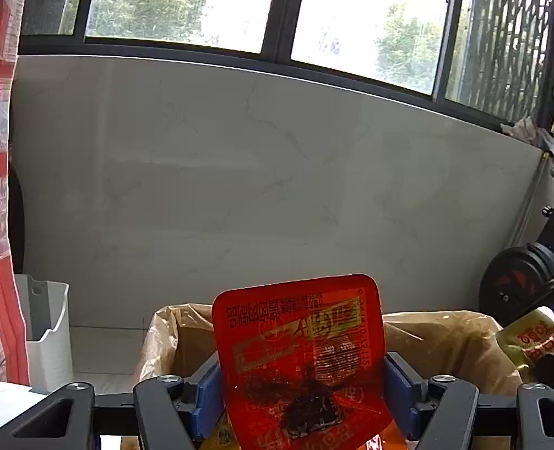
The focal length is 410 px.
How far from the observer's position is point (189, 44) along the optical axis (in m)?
1.331

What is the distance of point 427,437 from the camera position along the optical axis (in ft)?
0.227

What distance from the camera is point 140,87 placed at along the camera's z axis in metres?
1.214

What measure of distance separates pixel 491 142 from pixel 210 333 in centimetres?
168.9

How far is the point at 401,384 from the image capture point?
0.108 meters

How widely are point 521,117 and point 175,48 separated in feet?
5.393

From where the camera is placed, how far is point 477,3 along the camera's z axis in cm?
158.7

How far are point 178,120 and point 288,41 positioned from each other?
20.04 inches

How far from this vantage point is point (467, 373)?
1.080 ft

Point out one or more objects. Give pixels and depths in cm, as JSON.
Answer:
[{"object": "red snack packet", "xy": [299, 370], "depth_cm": 12.4}, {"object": "open cardboard box", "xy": [445, 337], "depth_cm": 34.0}]

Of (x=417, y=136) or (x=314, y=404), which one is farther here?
(x=417, y=136)

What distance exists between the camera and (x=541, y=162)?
165.7 cm

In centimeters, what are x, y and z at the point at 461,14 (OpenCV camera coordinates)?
(79.3, -95.9, 153.0)

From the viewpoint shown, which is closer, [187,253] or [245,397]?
[245,397]

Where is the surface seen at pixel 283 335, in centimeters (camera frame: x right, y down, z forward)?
(0.2, 3.4, 12.5)

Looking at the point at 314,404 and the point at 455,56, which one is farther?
the point at 455,56

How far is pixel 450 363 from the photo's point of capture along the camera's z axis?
0.342m

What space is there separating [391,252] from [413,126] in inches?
20.46
